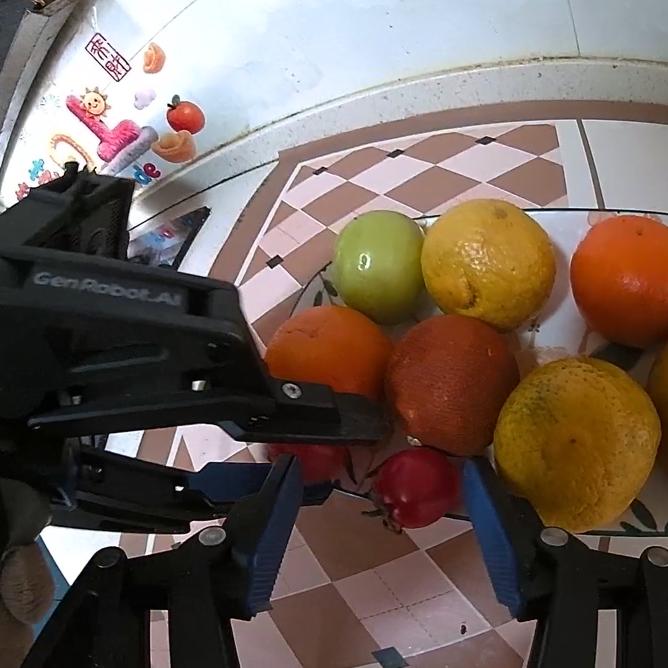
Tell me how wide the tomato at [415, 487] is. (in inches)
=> 1.2 in
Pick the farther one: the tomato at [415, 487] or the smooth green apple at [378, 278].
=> The smooth green apple
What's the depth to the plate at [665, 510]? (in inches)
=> 4.1 in
